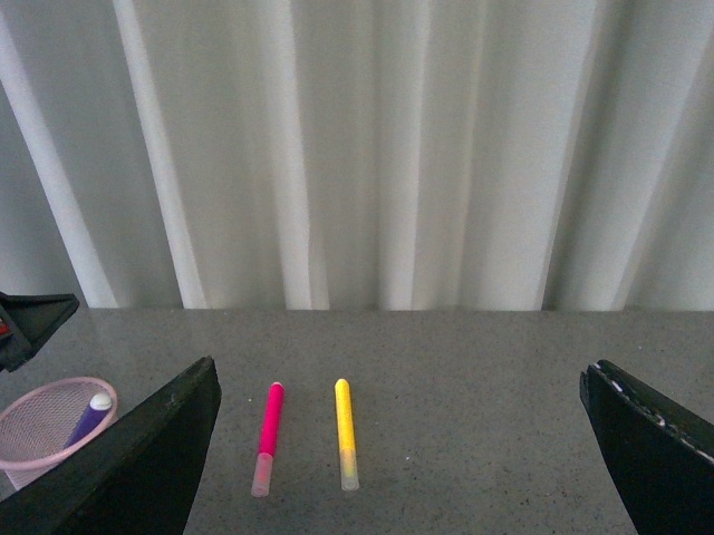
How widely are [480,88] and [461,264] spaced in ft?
0.81

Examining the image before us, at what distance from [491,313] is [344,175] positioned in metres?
0.29

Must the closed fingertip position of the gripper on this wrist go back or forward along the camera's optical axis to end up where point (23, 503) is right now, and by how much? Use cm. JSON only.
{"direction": "back", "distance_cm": 4.1}

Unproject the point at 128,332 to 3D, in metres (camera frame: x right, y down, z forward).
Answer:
(-0.321, 0.084, 0.620)

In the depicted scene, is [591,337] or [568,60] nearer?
[568,60]

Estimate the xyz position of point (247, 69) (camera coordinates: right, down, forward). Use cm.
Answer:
(-13.2, -24.4, 52.9)

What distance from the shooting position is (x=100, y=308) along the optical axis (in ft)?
2.22

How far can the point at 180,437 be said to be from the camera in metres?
0.08

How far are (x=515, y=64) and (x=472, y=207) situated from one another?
0.18m

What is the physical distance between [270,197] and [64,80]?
27.1 cm

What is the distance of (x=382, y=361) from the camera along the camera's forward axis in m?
0.56

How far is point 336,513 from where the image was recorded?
380 millimetres

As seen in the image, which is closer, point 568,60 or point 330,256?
point 568,60

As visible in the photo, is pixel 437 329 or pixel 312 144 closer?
pixel 312 144

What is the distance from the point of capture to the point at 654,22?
0.48m

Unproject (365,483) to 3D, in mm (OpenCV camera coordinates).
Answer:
(7, 193, 406)

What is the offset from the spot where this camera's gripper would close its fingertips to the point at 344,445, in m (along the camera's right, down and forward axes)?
(-0.021, 0.147, 0.335)

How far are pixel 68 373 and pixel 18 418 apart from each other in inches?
7.67

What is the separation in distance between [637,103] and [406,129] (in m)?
0.28

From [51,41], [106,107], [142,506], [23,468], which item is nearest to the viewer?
[142,506]

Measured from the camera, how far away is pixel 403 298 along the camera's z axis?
659mm

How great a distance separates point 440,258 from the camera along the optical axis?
64.4 centimetres

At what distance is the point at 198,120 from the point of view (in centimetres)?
53.5

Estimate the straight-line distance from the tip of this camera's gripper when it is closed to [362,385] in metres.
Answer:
0.43

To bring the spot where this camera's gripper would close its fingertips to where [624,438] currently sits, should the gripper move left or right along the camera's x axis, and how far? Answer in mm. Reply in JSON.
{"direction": "right", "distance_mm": 44}

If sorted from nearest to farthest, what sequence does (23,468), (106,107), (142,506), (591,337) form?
(142,506) → (23,468) → (106,107) → (591,337)

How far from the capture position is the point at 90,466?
6.5 centimetres
